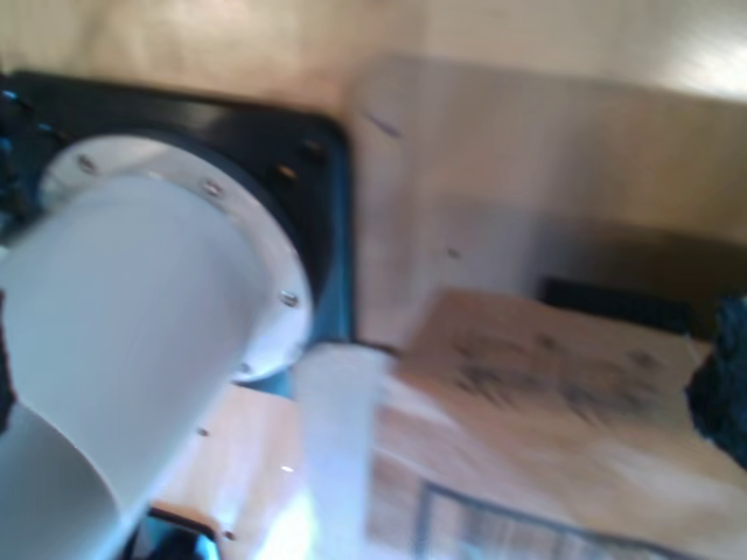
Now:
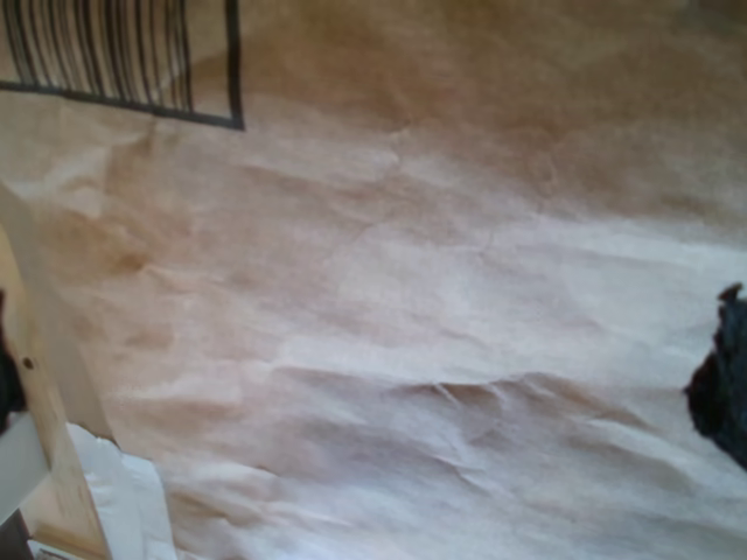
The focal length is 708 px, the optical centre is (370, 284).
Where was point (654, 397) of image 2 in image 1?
out of view
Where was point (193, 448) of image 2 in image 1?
out of view
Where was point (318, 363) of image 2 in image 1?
out of view
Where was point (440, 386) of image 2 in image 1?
out of view
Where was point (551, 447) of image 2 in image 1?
out of view
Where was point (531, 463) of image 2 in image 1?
out of view
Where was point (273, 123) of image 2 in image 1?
out of view
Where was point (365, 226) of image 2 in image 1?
out of view
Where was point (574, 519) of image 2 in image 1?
out of view
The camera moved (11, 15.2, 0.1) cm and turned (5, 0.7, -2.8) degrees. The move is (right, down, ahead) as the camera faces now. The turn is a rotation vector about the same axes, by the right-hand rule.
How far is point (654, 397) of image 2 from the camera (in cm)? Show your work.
Same point in image 1: out of view, so can't triangulate
Depth by eye: about 20.9 cm
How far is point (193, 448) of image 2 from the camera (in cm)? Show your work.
Same point in image 1: out of view, so can't triangulate
Depth by eye: about 30.8 cm
